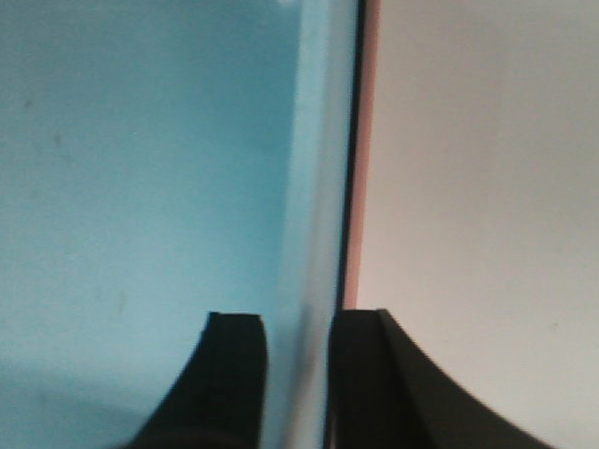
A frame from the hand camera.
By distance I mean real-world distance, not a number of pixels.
- measured distance pixel column 473, row 222 to pixel column 318, row 213: 12.2 centimeters.
- camera range to pixel column 15, row 231: 23.4 centimeters.
- viewer distance to pixel column 423, row 14: 22.5 centimeters.
- camera depth of pixel column 514, row 377: 24.8 centimeters.
- Distance (pixel column 139, row 120, pixel column 514, row 377): 22.1 centimeters.
